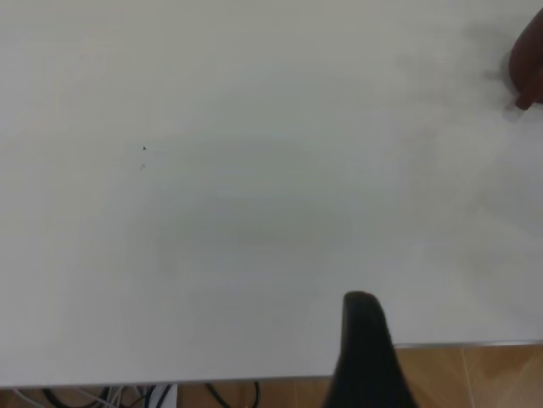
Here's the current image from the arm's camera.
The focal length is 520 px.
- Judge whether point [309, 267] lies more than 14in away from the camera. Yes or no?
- Yes.
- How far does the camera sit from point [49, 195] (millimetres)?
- The estimated depth of point [49, 195] from the camera is 524mm.
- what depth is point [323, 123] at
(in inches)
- The distance from the camera to point [323, 123] is 21.7in.
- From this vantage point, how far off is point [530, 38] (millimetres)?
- From where the picture was taken, point [530, 38] is about 510mm away.
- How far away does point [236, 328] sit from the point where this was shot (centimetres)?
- From the viewpoint of this photo, point [236, 328] is 47.5cm away.
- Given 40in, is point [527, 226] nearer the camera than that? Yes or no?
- Yes.
